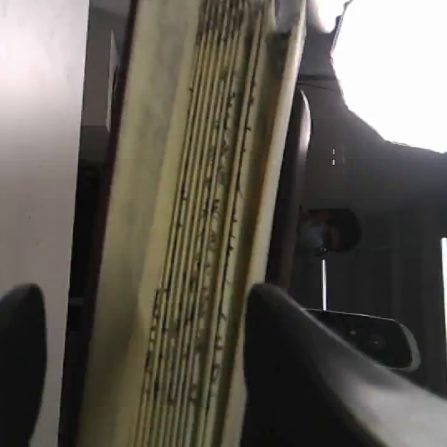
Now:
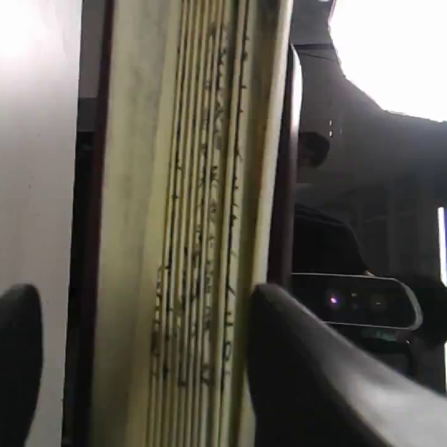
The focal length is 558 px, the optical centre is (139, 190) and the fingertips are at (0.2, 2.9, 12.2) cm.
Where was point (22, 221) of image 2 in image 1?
[23, 247]
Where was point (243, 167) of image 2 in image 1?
[242, 202]
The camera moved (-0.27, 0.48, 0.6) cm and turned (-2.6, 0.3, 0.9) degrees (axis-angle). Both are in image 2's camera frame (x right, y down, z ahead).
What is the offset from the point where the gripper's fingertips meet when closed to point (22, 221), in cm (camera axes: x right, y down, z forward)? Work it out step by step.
In image 1: (23, 247)
Lens distortion: small
Without the rotation = (23, 247) rotated by (2.6, -0.3, -0.9) degrees = (21, 223)
Disparity in y = 223 - 221 = 2 px, too small to triangulate
Depth by eye ~ 37.3 cm
Right of the camera = (x - centre x) * depth / focal length = (22 - 139) * 37.3 / 558 = -7.8 cm
Down from the camera = (y - centre y) * depth / focal length = (221 - 190) * 37.3 / 558 = 2.1 cm
From the fingertips = (right, down, depth) - fingertips = (-7.8, 2.1, 37.3) - (0.2, 2.9, 12.2) = (-8.0, -0.8, 25.1) cm
Between the fingers? no
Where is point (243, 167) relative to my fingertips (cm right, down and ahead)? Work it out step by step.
In image 1: (242, 202)
Lens distortion: small
Without the rotation = (242, 202) rotated by (2.6, -0.3, -0.9) degrees = (239, 175)
Disparity in y = 175 - 167 = 8 px, too small to triangulate
Depth by eye ~ 13.2 cm
Right of the camera = (x - centre x) * depth / focal length = (243 - 139) * 13.2 / 558 = 2.5 cm
Down from the camera = (y - centre y) * depth / focal length = (167 - 190) * 13.2 / 558 = -0.5 cm
From the fingertips = (right, down, depth) - fingertips = (2.5, -0.5, 13.2) - (0.2, 2.9, 12.2) = (2.3, -3.4, 1.0) cm
Between the fingers? no
